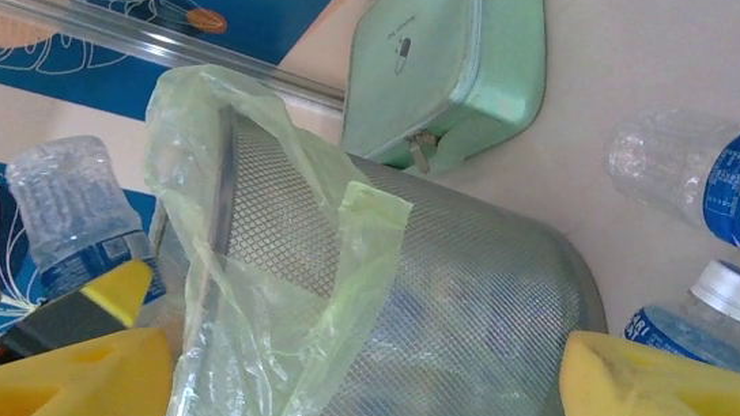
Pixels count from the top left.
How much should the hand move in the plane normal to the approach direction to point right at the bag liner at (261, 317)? 4.5 centimetres left, 9.2 centimetres down
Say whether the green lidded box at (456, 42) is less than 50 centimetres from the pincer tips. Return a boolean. true
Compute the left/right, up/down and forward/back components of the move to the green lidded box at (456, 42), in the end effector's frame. 8.0 centimetres right, 4.3 centimetres down, 39.8 centimetres forward
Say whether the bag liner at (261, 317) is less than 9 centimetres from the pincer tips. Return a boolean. false
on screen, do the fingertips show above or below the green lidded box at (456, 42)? below
